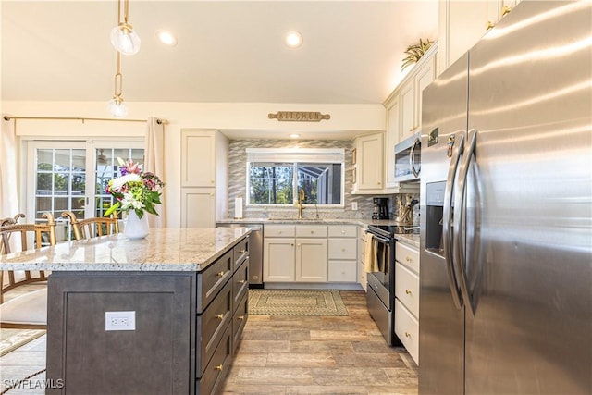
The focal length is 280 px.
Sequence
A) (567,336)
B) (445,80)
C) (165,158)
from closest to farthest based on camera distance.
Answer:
(567,336) < (445,80) < (165,158)

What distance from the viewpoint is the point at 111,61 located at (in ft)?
10.4

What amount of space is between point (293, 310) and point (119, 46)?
272 centimetres

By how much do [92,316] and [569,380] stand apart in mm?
1532

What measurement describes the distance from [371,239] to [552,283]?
2015 millimetres

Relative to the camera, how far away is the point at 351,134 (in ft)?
12.8

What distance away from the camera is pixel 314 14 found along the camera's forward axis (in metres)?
2.59

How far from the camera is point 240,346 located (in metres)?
2.29

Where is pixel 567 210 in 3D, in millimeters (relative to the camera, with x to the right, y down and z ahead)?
(588, 28, 616)

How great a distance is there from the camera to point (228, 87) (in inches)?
136

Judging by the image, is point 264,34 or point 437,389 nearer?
point 437,389

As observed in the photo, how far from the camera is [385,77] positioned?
10.6ft

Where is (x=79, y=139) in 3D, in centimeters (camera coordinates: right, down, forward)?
(-289, -78, 379)

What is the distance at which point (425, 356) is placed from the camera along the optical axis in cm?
135

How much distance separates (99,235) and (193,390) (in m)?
1.61

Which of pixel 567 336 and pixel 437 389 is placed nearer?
pixel 567 336

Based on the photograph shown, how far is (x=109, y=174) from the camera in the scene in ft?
12.6

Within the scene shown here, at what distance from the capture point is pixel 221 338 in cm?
157

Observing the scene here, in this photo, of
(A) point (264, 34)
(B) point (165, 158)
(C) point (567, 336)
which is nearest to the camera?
(C) point (567, 336)

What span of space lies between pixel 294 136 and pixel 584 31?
3.59 metres

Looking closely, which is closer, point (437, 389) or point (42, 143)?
point (437, 389)

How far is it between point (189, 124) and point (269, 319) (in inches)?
102

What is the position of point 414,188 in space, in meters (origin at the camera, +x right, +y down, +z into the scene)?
(1.27, -0.10, 3.03)
